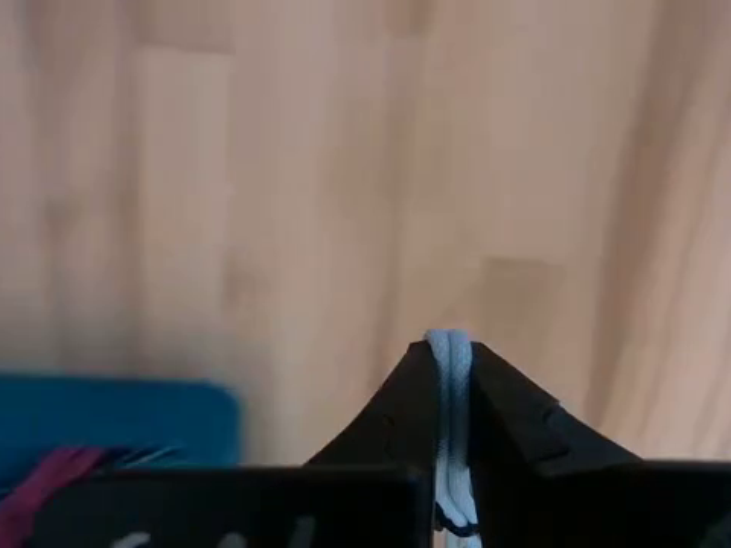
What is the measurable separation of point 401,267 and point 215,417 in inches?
4.84

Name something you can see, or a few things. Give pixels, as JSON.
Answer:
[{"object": "pale silver-blue cable", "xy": [450, 378]}]

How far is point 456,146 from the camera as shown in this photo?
250 millimetres

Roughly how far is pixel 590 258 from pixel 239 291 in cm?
19.5

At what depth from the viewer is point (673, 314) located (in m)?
0.276

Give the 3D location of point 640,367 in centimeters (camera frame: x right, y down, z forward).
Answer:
(16.8, 5.7, 28.6)

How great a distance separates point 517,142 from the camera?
0.816ft

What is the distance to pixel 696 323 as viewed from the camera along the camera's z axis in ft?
0.910

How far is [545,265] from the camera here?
0.268 metres

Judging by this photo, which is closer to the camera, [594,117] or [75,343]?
[594,117]

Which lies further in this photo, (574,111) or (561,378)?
(561,378)

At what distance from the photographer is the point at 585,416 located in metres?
0.296

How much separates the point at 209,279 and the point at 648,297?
0.248m

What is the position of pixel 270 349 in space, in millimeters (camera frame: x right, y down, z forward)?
(-53, 43, 285)

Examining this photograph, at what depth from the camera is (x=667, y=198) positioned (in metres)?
0.256

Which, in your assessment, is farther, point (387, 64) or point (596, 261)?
point (596, 261)

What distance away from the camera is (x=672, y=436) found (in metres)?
0.301

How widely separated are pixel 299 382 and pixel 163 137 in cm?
15.0
